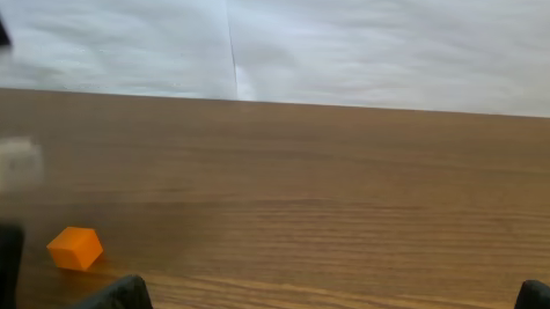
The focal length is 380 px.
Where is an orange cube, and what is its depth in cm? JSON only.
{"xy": [74, 249], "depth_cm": 31.9}
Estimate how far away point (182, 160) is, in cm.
49.2
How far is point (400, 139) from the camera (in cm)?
54.5
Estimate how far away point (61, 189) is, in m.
0.43
